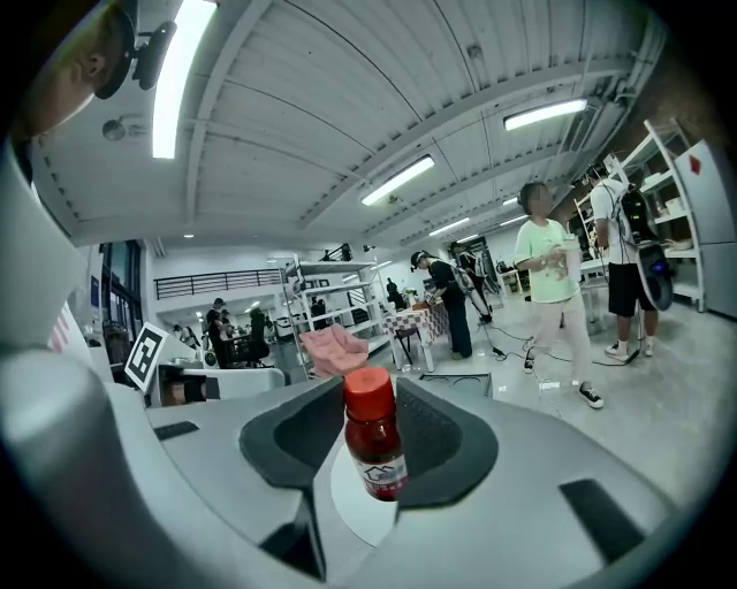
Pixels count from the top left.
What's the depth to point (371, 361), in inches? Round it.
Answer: About 118 inches.
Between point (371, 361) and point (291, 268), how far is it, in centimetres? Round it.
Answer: About 211 centimetres.
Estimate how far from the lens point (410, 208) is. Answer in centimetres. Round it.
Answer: About 391 centimetres.
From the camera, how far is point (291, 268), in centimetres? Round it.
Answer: About 263 centimetres.
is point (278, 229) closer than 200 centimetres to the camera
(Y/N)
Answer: N.
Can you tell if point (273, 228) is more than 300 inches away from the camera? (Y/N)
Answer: N.
